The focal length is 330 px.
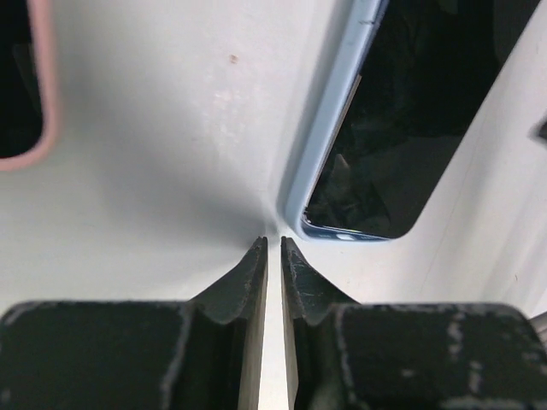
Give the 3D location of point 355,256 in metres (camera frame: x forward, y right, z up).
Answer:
(0.186, 0.044, -0.027)

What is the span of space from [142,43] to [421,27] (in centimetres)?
10.5

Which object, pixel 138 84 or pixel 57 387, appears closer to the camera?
pixel 57 387

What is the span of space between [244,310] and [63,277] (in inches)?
3.12

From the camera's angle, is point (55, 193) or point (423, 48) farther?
point (423, 48)

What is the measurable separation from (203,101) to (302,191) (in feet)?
0.17

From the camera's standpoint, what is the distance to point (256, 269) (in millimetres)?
106

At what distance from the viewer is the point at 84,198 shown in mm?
108

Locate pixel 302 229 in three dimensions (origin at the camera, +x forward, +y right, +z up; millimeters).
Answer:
(146, 11, -9)

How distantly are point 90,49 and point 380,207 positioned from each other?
0.430ft

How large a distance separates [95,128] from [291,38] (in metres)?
0.07

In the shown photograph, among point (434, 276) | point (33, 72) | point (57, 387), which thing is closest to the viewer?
point (57, 387)

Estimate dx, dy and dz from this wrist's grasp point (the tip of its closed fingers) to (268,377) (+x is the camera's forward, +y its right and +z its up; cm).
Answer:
(4.7, -0.3, -8.3)

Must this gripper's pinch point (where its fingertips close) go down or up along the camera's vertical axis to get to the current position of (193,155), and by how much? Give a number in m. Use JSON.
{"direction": "up", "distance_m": 0.036}

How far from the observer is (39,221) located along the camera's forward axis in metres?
0.10

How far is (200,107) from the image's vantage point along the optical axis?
113mm

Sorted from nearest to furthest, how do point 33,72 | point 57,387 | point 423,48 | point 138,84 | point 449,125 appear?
point 57,387 < point 33,72 < point 138,84 < point 423,48 < point 449,125

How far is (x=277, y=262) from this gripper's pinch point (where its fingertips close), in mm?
14

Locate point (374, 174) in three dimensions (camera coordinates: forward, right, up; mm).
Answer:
(151, 44, 15)

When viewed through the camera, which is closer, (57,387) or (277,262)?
(57,387)

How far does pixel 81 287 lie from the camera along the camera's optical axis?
4.71 inches

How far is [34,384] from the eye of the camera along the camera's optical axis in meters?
0.03

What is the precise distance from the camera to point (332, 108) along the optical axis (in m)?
0.13

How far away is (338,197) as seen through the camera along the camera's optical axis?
0.15 metres

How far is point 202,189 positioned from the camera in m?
0.13

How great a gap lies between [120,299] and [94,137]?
0.217ft

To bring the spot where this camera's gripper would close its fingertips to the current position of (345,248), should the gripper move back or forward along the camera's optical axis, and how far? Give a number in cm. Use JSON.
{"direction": "forward", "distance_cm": 3.0}
